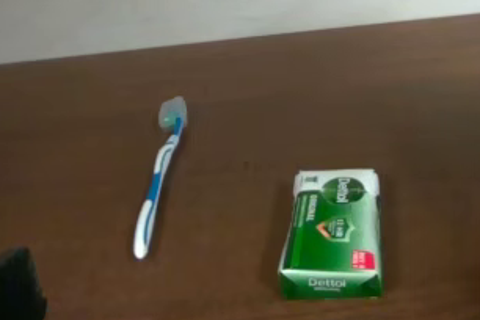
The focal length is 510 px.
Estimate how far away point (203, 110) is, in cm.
48.7
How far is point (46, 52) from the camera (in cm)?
63.1
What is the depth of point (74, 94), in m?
0.542
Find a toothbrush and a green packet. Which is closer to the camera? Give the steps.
Toothbrush: pixel (173, 116), depth ≈ 46.2 cm
Green packet: pixel (330, 259), depth ≈ 28.0 cm
Depths: 28.0 < 46.2
Closer to the camera: green packet
